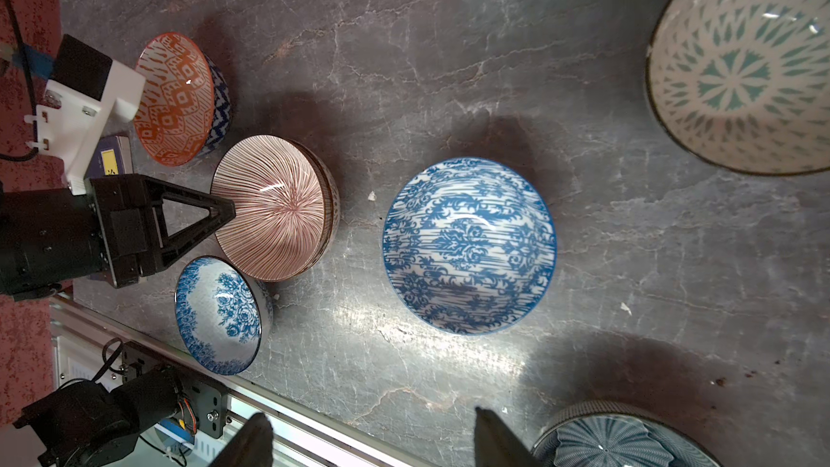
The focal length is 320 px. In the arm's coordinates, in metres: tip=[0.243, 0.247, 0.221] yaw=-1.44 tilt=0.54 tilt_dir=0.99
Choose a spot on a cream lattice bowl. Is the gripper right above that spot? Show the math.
Cream lattice bowl: at (741, 70)
Going straight down, the gripper lands at: (464, 287)
Offset right in the image ≈ 0.161 m
Offset up in the image ≈ 0.143 m
Image right, in the arm's axes = (cos(yaw), sin(yaw)) = (cos(-1.44), sin(-1.44)) = (0.130, -0.991)
Image up, in the arm's axes = (-sin(yaw), cos(yaw)) = (0.991, 0.130)
Move = offset right * image right + offset up * image up = 0.161 * (0.130, -0.991) + 0.143 * (0.991, 0.130) = (0.163, -0.141) m
Goal = tip + move = (0.243, 0.247) + (0.163, -0.141) = (0.406, 0.106) m
Distance to move = sqrt(0.163^2 + (-0.141)^2) = 0.216 m
Lined up (within 0.02 m)? 0.216 >= 0.02, so no
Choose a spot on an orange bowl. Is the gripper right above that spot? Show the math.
Orange bowl: at (173, 98)
Going straight down, the gripper lands at: (464, 287)
Offset right in the image ≈ -0.320 m
Offset up in the image ≈ 0.171 m
Image right, in the arm's axes = (cos(yaw), sin(yaw)) = (cos(-1.44), sin(-1.44)) = (0.130, -0.991)
Image up, in the arm's axes = (-sin(yaw), cos(yaw)) = (0.991, 0.130)
Move = offset right * image right + offset up * image up = -0.320 * (0.130, -0.991) + 0.171 * (0.991, 0.130) = (0.128, 0.339) m
Goal = tip + move = (0.243, 0.247) + (0.128, 0.339) = (0.371, 0.586) m
Distance to move = sqrt(0.128^2 + 0.339^2) = 0.362 m
Lined up (within 0.02 m)? 0.362 >= 0.02, so no
